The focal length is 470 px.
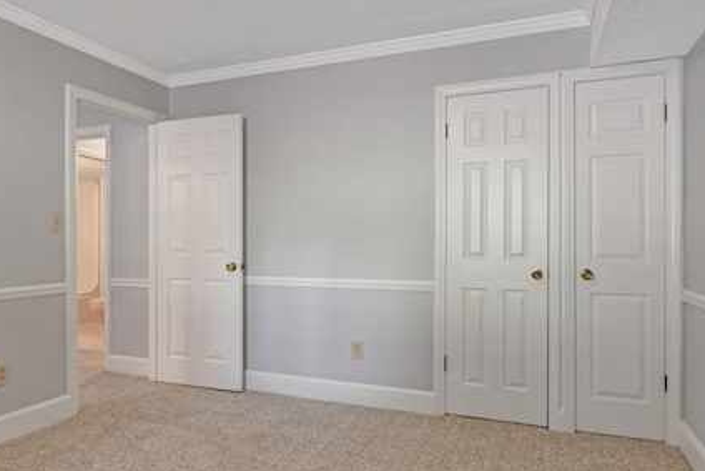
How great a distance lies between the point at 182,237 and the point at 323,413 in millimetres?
1663

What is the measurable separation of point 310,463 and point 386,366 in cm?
93

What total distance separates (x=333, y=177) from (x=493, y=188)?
105cm

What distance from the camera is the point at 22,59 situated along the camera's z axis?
2660 millimetres

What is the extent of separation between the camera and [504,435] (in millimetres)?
2610

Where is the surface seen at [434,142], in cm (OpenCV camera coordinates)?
(51, -58, 295)

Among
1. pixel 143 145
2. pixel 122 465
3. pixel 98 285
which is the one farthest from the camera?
pixel 98 285

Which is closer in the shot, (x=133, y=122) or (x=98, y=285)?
(x=133, y=122)

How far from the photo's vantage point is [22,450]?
95.4 inches

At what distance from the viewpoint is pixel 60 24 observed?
2776 mm

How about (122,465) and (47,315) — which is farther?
(47,315)

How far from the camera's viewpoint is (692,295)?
2.30 metres

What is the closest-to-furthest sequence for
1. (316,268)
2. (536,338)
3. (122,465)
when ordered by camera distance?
(122,465) → (536,338) → (316,268)

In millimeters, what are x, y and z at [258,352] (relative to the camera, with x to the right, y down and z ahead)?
(-686, 852, 3420)

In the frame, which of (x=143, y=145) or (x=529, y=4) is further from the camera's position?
(x=143, y=145)

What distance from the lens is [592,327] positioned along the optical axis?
2645 millimetres

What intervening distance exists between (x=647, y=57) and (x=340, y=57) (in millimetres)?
1783

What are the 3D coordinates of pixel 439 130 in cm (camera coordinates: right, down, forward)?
(54, -64, 292)

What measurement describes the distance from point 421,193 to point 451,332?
2.88 ft

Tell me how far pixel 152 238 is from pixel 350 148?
1695 mm

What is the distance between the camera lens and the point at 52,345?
2.80 meters

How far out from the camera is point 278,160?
338cm

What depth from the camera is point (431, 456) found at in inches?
92.6
